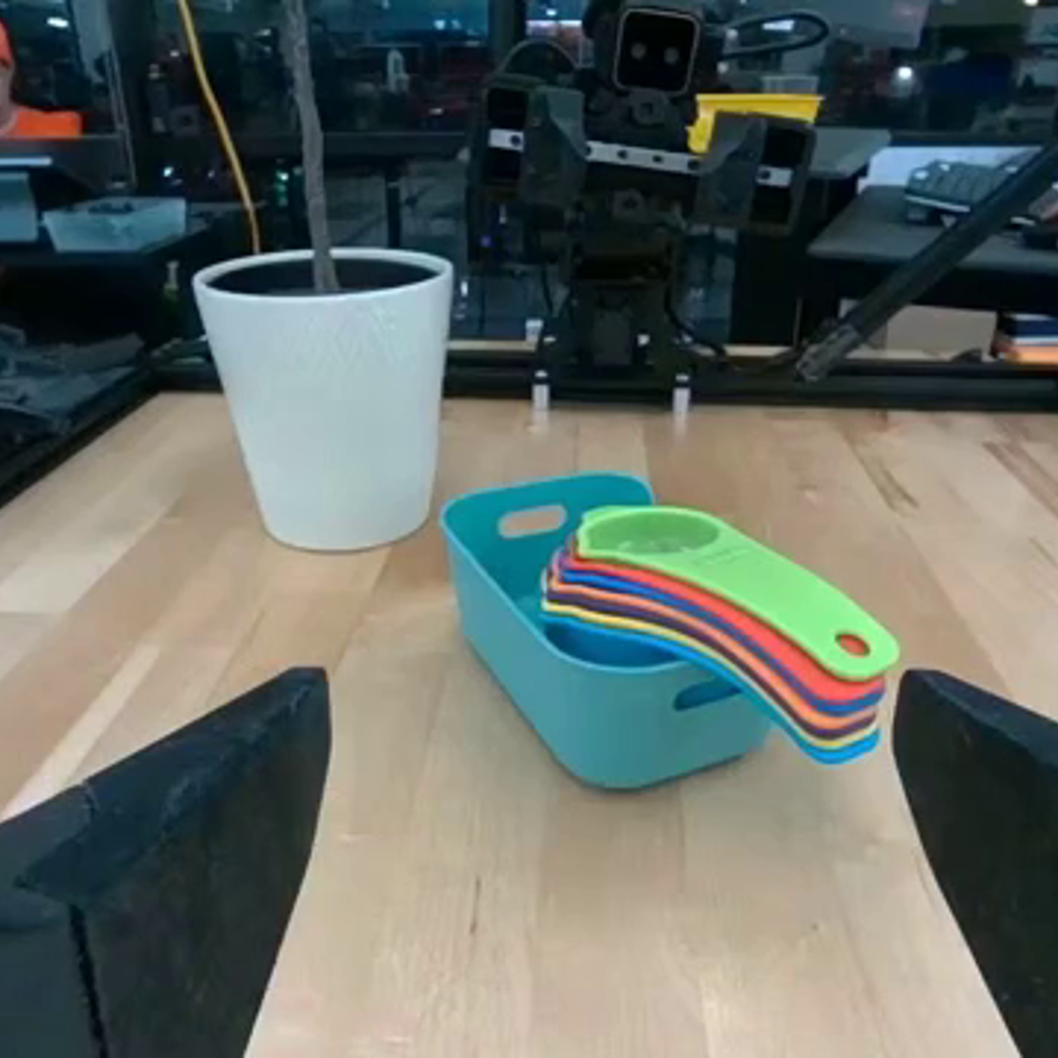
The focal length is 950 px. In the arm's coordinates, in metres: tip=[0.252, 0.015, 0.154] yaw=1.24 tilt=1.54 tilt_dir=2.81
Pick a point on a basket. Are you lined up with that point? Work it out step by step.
Basket: pixel (639, 721)
Going straight down, the gripper lands: below the image
Gap right in the image ≈ 0.033 m
Gap up in the image ≈ 0.182 m
Image right, in the arm's axes = (cos(yaw), sin(yaw)) = (cos(1.24), sin(1.24)) = (0.325, 0.946)
Image up, in the arm's axes = (-sin(yaw), cos(yaw)) = (-0.946, 0.325)
Move = gap right * image right + gap up * image up = 0.033 * (0.325, 0.946) + 0.182 * (-0.946, 0.325) = (-0.161, 0.090) m
Goal = tip + move = (0.252, 0.015) + (-0.161, 0.090) = (0.091, 0.105) m
Distance to move = sqrt((-0.161)^2 + 0.090^2) = 0.184 m
Lined up (within 0.02 m)? 0.184 >= 0.02, so no
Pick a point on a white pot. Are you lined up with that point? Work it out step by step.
White pot: pixel (330, 357)
Going straight down, the gripper lands: below the image
Gap right in the image ≈ -0.100 m
Gap up in the image ≈ 0.358 m
Image right, in the arm's axes = (cos(yaw), sin(yaw)) = (cos(1.24), sin(1.24)) = (0.325, 0.946)
Image up, in the arm's axes = (-sin(yaw), cos(yaw)) = (-0.946, 0.325)
Move = gap right * image right + gap up * image up = -0.100 * (0.325, 0.946) + 0.358 * (-0.946, 0.325) = (-0.371, 0.022) m
Goal = tip + move = (0.252, 0.015) + (-0.371, 0.022) = (-0.119, 0.037) m
Distance to move = sqrt((-0.371)^2 + 0.022^2) = 0.372 m
Lined up (within 0.02 m)? 0.372 >= 0.02, so no
